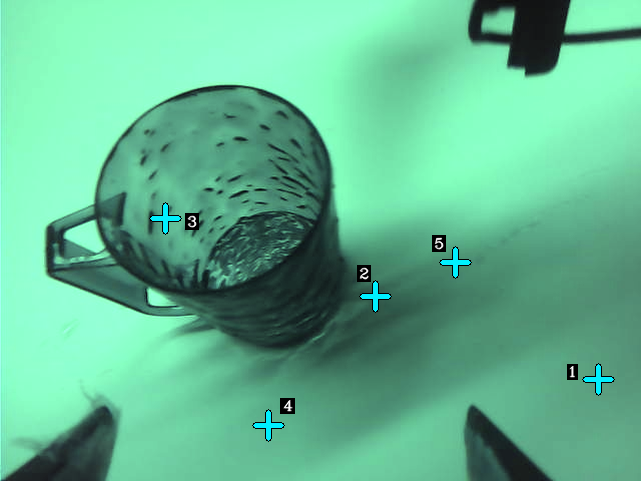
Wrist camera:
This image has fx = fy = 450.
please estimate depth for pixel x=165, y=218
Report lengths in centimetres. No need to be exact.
19

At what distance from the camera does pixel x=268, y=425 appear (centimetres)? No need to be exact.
21

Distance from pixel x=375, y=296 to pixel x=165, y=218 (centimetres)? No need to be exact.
10

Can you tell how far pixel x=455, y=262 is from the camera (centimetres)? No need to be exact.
23

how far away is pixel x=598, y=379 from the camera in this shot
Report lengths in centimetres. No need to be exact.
20

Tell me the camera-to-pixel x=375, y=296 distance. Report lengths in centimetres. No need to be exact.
23

